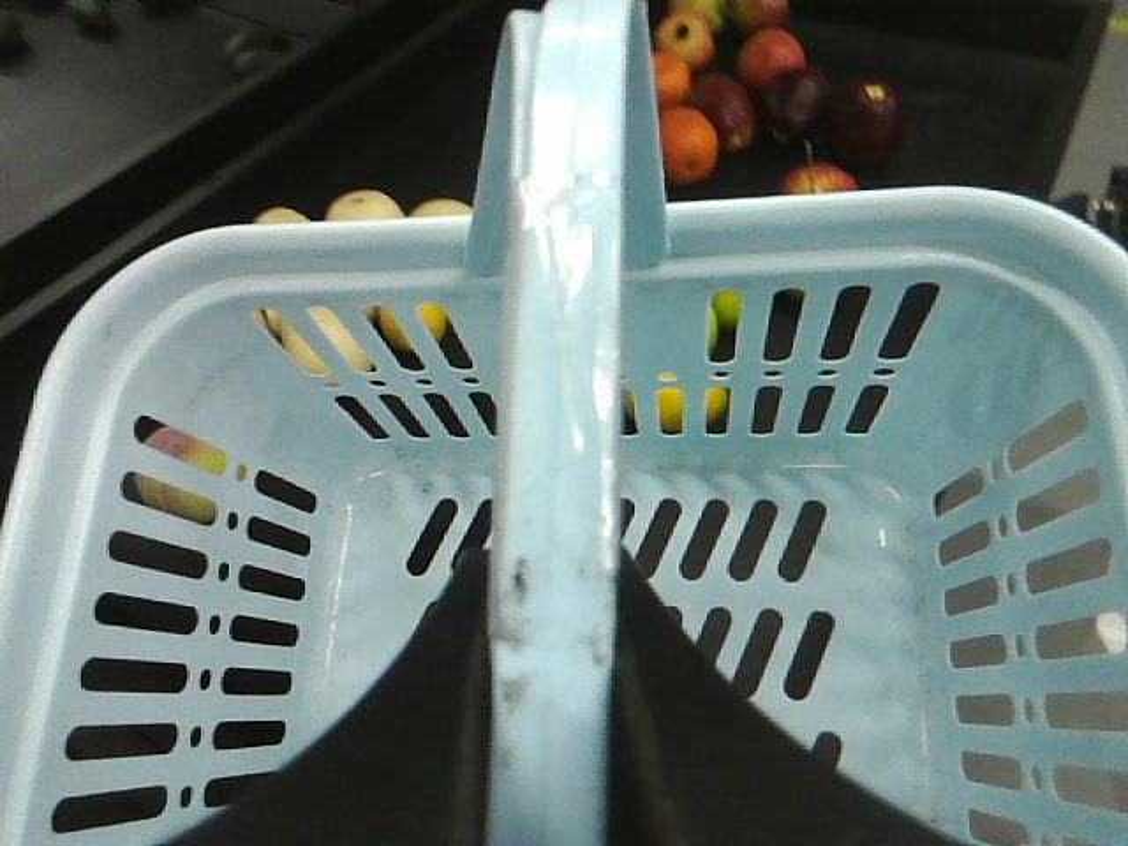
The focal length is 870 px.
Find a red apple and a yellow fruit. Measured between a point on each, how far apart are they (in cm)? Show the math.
Red apple: at (816, 177), depth ≈ 81.8 cm
Yellow fruit: at (365, 203), depth ≈ 82.1 cm
Offset in the image plane ≈ 42.3 cm
Depth offset = 82.1 - 81.8 = 0.3 cm
Total distance = √(offset in the image plane² + depth offset²) = √(42.3² + 0.3²) = 42.3 cm
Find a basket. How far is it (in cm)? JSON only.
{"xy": [864, 485], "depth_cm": 32.3}
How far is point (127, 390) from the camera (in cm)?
23.8
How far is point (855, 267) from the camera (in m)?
0.216
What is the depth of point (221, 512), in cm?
28.8
